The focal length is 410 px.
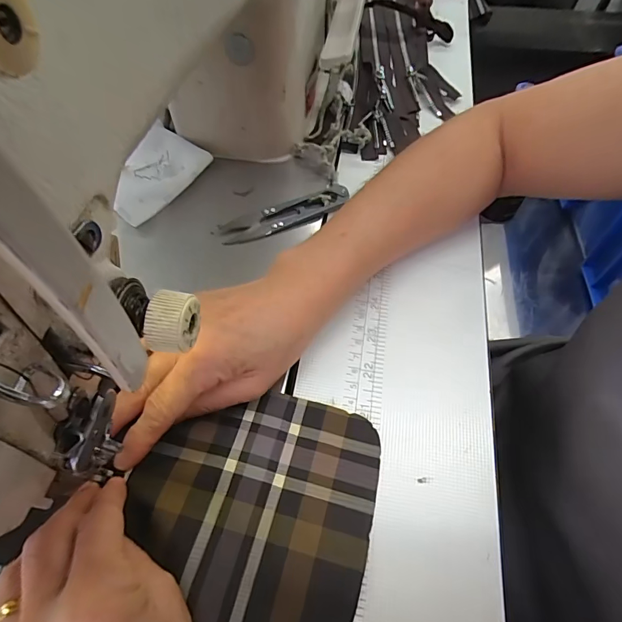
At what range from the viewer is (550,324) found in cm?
58.2

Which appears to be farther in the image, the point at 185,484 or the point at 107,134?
the point at 107,134

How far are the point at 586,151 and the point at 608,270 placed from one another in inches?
15.75

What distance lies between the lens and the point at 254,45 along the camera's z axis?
277 millimetres

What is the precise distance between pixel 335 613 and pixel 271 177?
0.302 meters

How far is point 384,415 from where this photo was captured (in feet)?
0.804

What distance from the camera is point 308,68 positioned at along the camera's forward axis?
331mm

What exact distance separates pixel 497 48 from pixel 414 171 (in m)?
1.334

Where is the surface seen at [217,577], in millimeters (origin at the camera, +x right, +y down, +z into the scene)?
(-44, 125, 195)

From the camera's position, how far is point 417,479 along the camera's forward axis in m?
0.226

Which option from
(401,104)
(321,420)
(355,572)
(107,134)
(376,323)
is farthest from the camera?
(401,104)

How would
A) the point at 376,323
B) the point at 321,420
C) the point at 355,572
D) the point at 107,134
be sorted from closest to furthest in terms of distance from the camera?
the point at 355,572 < the point at 321,420 < the point at 376,323 < the point at 107,134

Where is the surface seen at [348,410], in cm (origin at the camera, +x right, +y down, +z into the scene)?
(2.2, 5.9, 24.6)

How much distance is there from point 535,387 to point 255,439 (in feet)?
0.620

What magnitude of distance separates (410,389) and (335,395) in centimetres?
4.6

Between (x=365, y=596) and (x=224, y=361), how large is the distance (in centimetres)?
13.1

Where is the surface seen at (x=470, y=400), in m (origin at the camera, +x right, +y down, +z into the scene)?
(0.096, 0.054, 0.250)

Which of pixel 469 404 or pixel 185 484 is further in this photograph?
pixel 469 404

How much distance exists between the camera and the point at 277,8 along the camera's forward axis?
0.875 ft

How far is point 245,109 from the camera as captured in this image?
317 millimetres

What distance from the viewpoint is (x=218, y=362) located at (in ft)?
0.676

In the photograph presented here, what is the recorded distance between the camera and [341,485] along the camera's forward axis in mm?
223

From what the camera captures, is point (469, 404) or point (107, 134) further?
point (107, 134)
